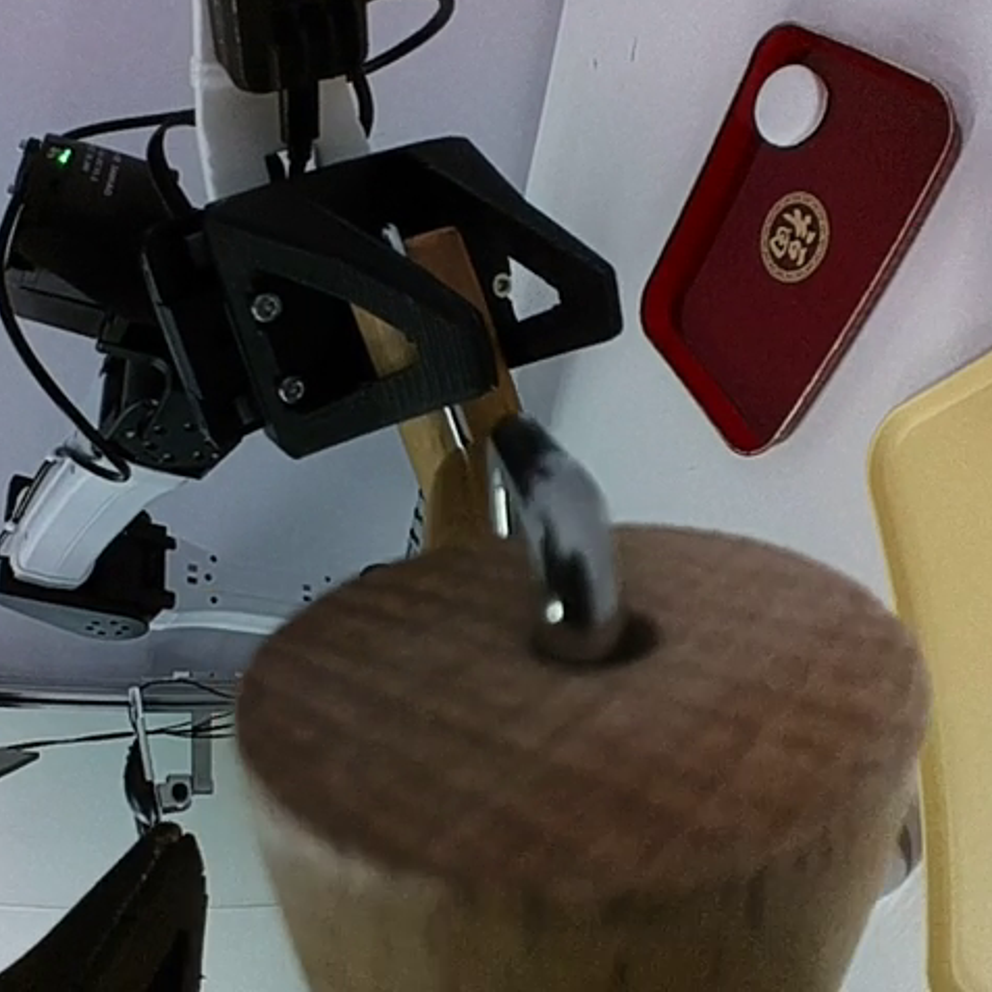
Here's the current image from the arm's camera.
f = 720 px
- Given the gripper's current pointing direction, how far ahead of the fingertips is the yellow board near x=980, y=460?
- 171 mm.
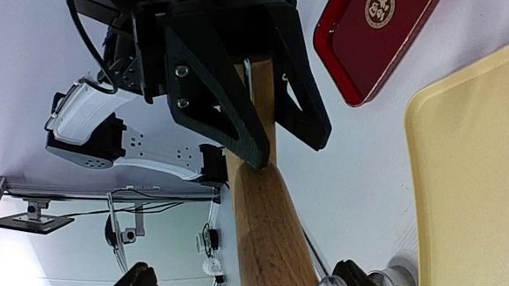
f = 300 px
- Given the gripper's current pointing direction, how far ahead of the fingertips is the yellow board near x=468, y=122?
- 143 mm.
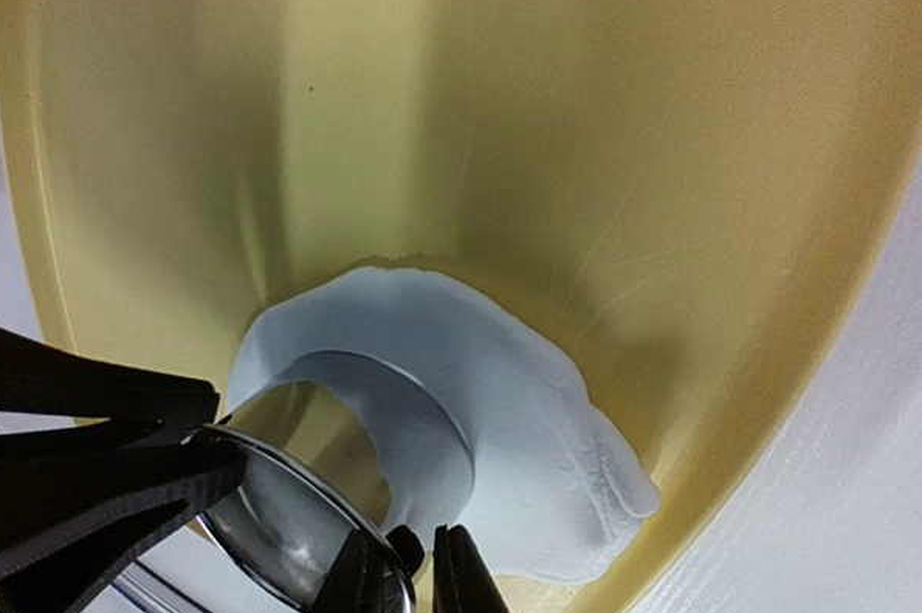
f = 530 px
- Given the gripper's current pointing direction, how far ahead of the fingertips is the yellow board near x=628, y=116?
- 20 mm.
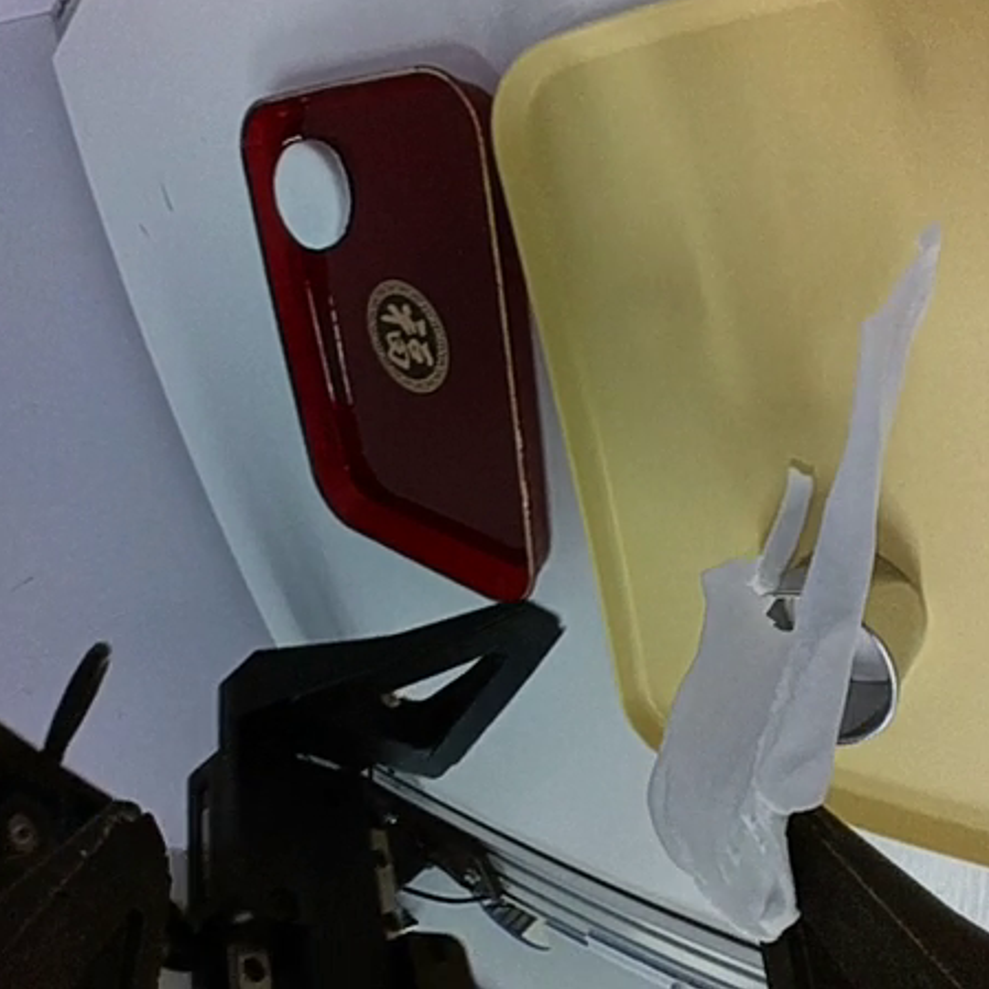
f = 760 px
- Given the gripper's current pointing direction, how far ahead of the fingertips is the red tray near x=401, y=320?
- 283 mm.
